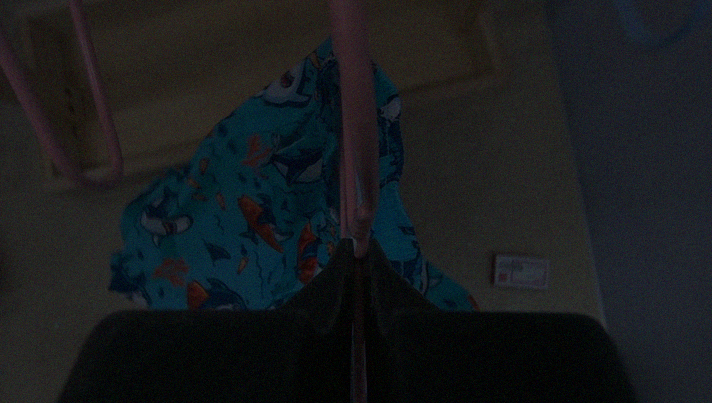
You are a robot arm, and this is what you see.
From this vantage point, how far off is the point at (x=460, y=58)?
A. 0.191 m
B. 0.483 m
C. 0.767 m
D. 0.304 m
B

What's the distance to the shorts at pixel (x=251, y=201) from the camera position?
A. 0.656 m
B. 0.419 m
B

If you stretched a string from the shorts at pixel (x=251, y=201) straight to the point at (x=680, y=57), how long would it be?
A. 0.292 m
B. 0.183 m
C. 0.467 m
C

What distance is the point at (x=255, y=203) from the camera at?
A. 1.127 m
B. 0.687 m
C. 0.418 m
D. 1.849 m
C

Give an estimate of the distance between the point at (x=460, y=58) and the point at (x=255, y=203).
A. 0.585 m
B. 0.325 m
B

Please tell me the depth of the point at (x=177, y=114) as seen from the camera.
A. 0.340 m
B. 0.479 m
B

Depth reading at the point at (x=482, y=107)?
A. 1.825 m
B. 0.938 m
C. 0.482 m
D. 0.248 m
C

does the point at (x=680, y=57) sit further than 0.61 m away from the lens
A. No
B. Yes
A

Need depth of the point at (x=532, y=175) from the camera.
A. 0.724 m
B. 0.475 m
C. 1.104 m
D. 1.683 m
B

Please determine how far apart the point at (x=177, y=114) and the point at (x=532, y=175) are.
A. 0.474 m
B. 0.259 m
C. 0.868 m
A

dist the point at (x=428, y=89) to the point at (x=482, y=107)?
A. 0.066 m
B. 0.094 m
B

